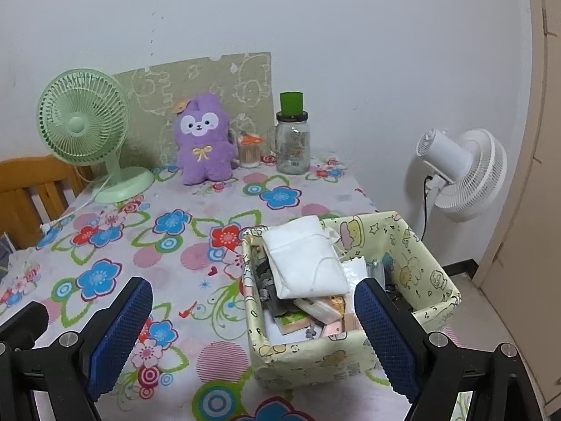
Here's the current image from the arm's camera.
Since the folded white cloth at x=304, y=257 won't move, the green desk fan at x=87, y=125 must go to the right in the image to meet it.
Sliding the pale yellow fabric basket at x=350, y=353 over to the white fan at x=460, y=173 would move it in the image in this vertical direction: up.
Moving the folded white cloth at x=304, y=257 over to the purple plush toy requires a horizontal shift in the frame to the left.
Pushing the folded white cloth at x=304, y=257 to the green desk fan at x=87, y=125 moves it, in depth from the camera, farther
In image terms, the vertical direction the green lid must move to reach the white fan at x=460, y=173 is down.
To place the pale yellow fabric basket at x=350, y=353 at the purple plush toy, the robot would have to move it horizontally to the left in the image.
